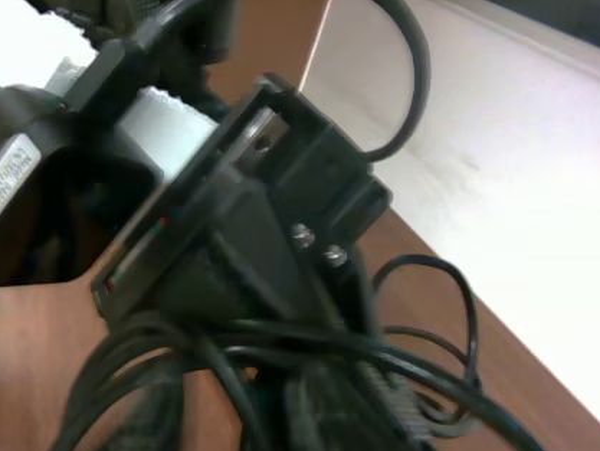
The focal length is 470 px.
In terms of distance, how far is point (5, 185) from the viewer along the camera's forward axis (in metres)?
0.090

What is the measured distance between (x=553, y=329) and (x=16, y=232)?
770 mm

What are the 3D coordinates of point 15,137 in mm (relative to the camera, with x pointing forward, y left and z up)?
(89, 58, 18)

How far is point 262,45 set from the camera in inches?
41.07

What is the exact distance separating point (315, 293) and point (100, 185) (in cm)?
6.3

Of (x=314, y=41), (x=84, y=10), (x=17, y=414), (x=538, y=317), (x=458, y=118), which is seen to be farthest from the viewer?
(x=314, y=41)

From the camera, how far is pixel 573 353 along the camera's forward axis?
700 mm

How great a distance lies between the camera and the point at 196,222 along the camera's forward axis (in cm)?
13.5

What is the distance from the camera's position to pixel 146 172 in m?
0.122

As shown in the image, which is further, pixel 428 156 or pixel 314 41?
pixel 314 41

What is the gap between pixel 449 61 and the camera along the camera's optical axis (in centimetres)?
83.0

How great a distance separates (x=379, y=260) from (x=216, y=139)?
68.8 cm

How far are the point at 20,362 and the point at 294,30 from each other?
894 millimetres

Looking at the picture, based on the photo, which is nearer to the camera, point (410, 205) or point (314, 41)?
point (410, 205)

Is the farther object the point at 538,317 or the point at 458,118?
the point at 458,118

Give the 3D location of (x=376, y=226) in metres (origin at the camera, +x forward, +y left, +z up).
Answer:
(0.891, -0.139, -0.002)

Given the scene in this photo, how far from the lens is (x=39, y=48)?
0.102m

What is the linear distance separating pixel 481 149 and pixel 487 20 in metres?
0.205

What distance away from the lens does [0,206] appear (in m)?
0.091

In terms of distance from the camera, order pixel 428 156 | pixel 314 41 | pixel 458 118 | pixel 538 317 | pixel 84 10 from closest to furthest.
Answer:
pixel 84 10 → pixel 538 317 → pixel 458 118 → pixel 428 156 → pixel 314 41

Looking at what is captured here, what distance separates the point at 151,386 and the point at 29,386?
0.468 meters

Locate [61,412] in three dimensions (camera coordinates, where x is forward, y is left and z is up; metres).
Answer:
(0.438, 0.234, -0.184)

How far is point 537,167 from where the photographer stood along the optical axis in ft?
2.359
